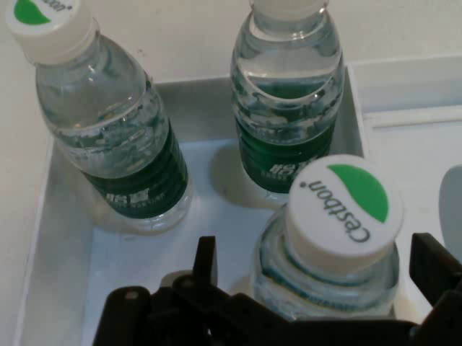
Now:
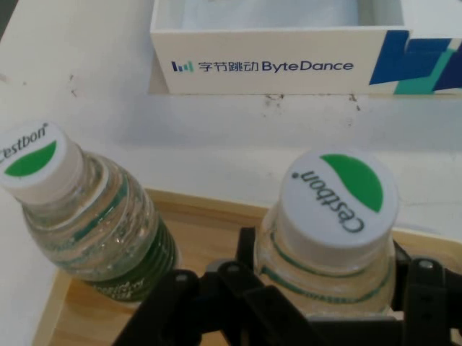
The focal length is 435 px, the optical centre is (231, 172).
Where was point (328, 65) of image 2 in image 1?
out of view
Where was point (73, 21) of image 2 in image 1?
out of view
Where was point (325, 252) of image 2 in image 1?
moved
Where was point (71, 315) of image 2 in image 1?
out of view
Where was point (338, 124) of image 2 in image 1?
out of view
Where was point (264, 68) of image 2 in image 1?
out of view
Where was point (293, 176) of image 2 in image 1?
moved
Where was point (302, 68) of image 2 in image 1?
out of view
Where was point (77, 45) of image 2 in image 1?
out of view
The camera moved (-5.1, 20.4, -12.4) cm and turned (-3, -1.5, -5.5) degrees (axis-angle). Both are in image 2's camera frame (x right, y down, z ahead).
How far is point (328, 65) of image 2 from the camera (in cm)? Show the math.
Same point in image 1: out of view, so can't triangulate
Depth by eye ≈ 36.2 cm
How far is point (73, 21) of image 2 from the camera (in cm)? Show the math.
Same point in image 1: out of view, so can't triangulate
Depth by eye ≈ 46.6 cm
